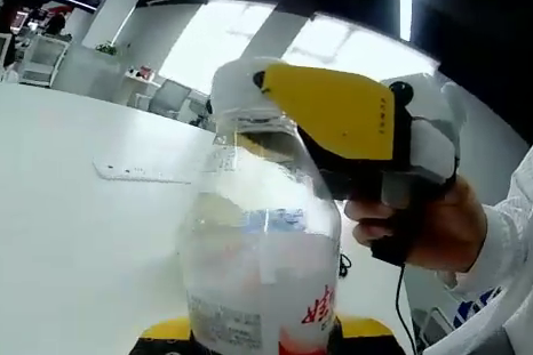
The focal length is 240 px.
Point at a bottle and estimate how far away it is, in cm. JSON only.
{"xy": [263, 222], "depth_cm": 6.8}
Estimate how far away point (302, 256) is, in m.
0.069
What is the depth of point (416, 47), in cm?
190.0
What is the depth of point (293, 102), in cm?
6.4
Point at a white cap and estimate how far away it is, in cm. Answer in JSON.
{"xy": [235, 90], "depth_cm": 6.7}
